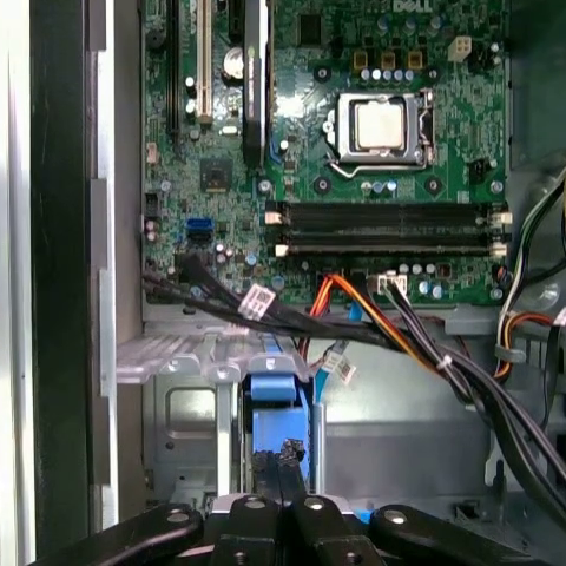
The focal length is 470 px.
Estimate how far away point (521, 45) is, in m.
0.309
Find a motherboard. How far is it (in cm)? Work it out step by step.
Location: (324, 135)
Edges: (144, 152), (505, 152)
Size in pixels = 505 - 144 = 361 px
Real size ≈ 24.4 cm
Distance from the camera = focal length × real size / size in pixels = 470 × 24.4 / 361 = 31.8 cm
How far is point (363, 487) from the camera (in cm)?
33.4
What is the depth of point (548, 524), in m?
0.281
